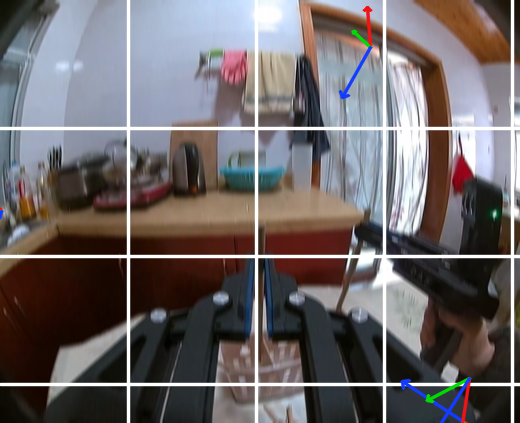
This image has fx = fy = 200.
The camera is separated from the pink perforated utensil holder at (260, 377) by 17.7cm.
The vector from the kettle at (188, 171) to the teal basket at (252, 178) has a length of 25.5cm.
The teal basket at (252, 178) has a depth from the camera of 79.4cm.
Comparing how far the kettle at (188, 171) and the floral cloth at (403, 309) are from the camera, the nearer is the floral cloth.
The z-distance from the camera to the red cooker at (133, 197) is 60.8cm.
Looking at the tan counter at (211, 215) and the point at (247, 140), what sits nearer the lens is the tan counter at (211, 215).
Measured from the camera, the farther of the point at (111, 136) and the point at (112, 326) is the point at (111, 136).
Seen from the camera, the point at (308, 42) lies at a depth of 85.0cm.
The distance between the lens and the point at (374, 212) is 138.4cm.
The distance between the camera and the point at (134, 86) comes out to 83.9cm.
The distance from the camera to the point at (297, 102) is 88.0cm.
